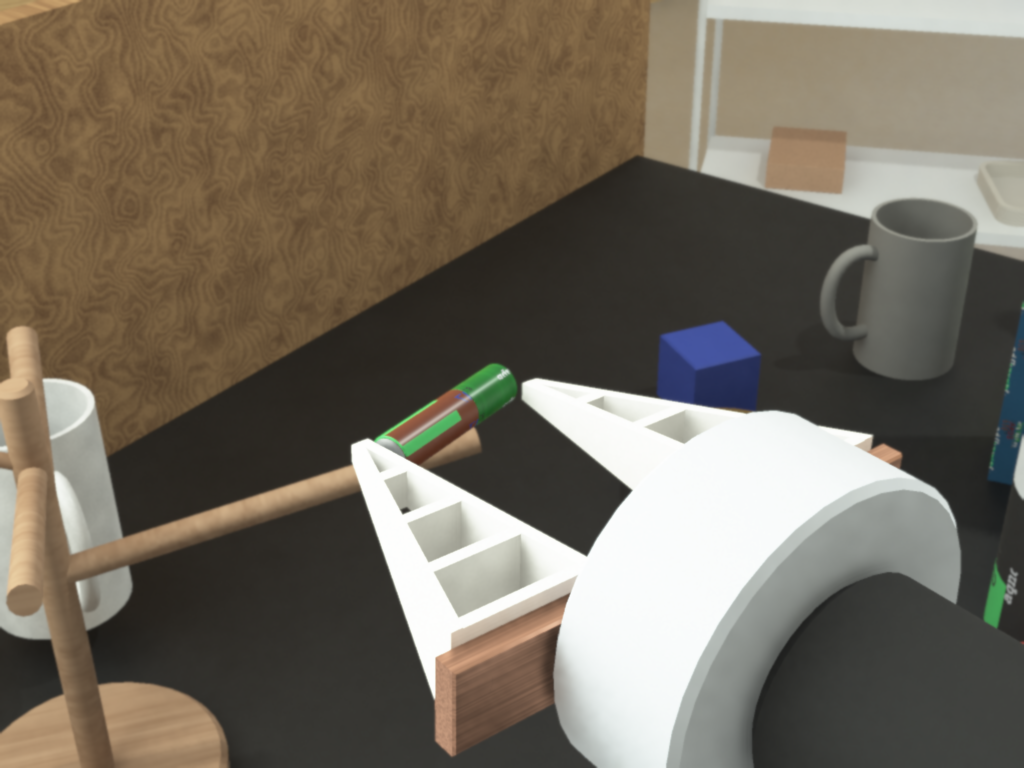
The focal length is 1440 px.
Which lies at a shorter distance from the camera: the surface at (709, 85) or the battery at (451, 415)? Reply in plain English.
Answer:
The closer one is the battery at (451, 415).
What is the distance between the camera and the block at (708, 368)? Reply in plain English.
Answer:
Depth: 92.4 cm.
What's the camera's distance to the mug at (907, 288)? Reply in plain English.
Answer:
The camera is 96.3 cm from the mug at (907, 288).
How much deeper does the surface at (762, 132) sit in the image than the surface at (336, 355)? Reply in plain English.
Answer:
That's about 263.6 cm.
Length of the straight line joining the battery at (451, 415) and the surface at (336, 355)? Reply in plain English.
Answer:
Just about 70.8 cm.
